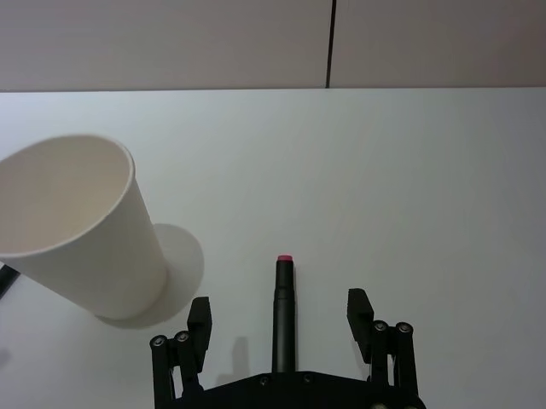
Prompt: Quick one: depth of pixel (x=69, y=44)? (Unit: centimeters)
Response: 41.1

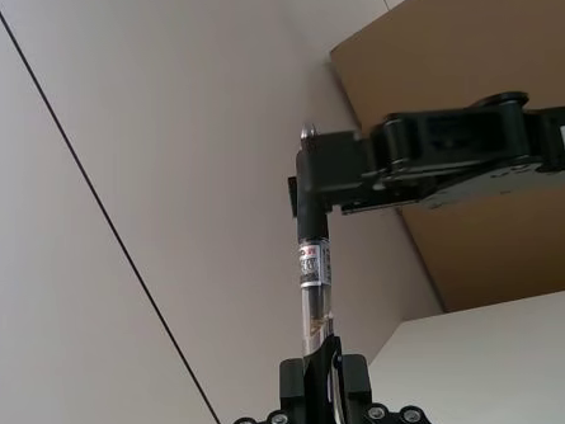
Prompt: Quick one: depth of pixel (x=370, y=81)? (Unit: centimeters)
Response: 90.4

